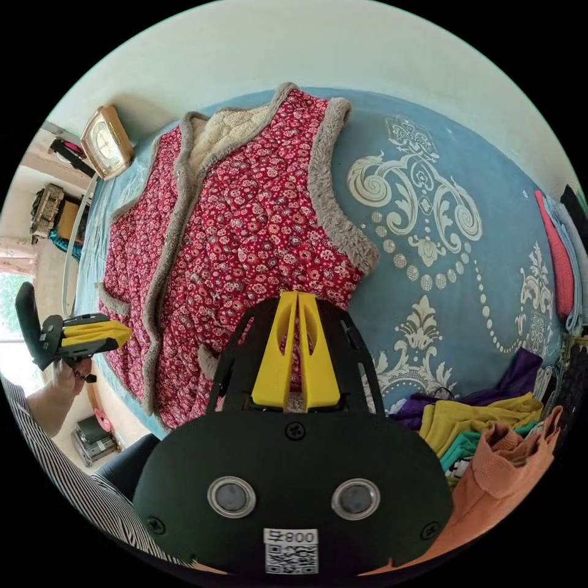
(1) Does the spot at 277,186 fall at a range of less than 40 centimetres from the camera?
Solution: Yes.
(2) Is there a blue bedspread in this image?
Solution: Yes.
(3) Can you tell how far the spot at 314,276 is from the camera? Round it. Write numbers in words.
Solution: Seventeen centimetres.
